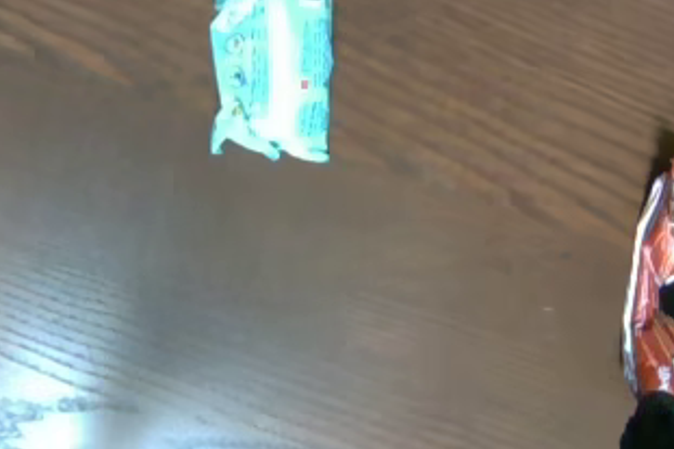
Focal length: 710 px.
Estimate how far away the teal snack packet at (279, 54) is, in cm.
40.0
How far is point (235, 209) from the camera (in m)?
0.427
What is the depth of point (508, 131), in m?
0.443
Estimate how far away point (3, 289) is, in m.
0.415
